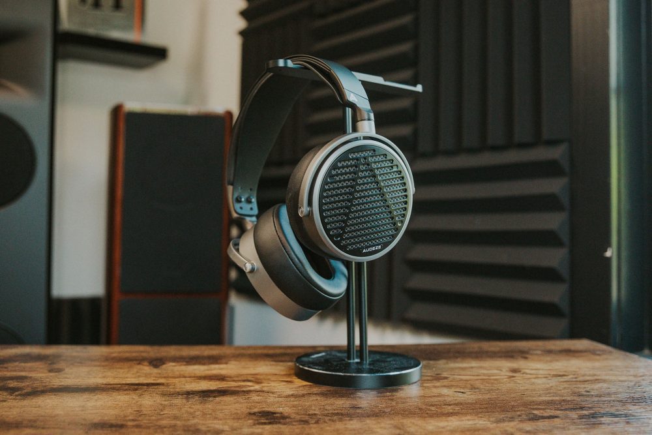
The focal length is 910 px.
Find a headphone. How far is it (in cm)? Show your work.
Position in the image: (318, 195)
Opposite edges: (306, 319), (320, 59)
Size in pixels = √((320 − 306)² + (319 − 59)²) = 260 px
Physical size ≈ 20.4 cm
Depth = focal length × physical size ÷ size in pixels = 910 × 20.4 ÷ 260 = 71.4 cm
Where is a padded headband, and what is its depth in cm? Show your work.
Position in the image: (273, 118)
Opposite edges: (226, 180), (340, 64)
Size in pixels = √((340 − 226)² + (180 − 64)²) = 163 px
Physical size ≈ 14.2 cm
Depth = focal length × physical size ÷ size in pixels = 910 × 14.2 ÷ 163 = 79.3 cm
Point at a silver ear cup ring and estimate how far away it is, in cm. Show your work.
Position in the image: (358, 198)
Opposite edges: (341, 258), (375, 135)
Size in pixels = √((375 − 341)² + (258 − 135)²) = 128 px
Physical size ≈ 9.6 cm
Depth = focal length × physical size ÷ size in pixels = 910 × 9.6 ÷ 128 = 68.2 cm
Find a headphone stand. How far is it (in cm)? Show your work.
Position in the image: (360, 360)
Opposite edges: (345, 107), (358, 387)
Size in pixels = √((358 − 345)² + (387 − 107)²) = 280 px
Physical size ≈ 22.9 cm
Depth = focal length × physical size ÷ size in pixels = 910 × 22.9 ÷ 280 = 74.4 cm
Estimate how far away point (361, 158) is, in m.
0.69
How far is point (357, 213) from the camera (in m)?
0.68
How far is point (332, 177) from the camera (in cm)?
67.3
